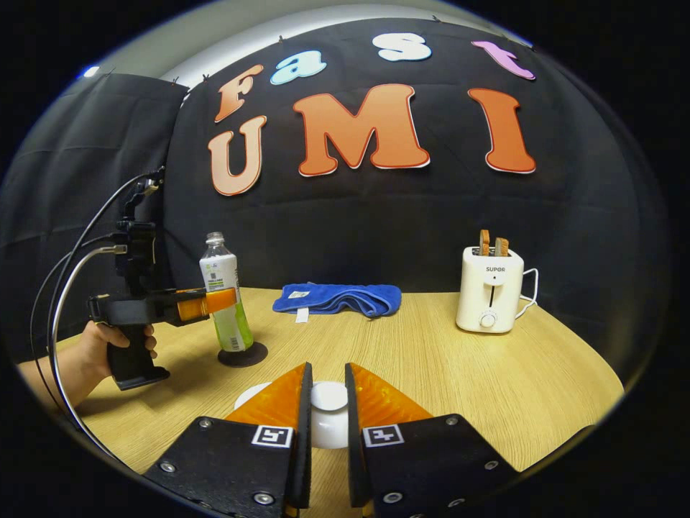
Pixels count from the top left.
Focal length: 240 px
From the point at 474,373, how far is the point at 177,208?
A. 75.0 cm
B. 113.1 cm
B
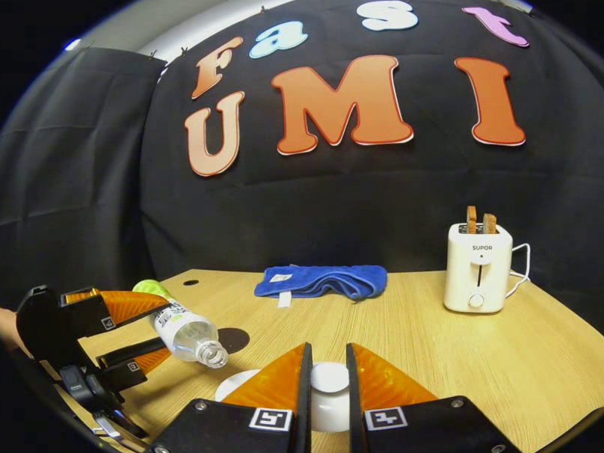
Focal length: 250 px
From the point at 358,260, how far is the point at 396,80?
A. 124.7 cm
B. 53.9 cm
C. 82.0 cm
B
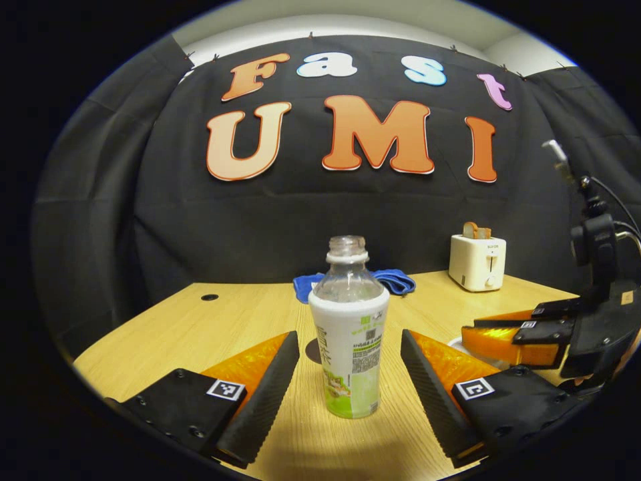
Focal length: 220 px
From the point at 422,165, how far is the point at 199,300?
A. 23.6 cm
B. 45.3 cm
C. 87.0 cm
C
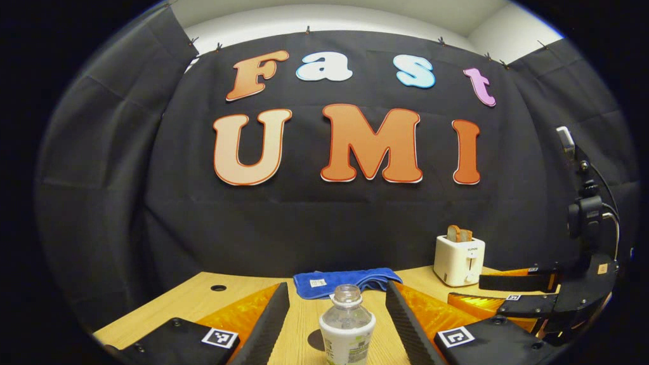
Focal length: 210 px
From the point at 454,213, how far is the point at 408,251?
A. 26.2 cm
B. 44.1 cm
A
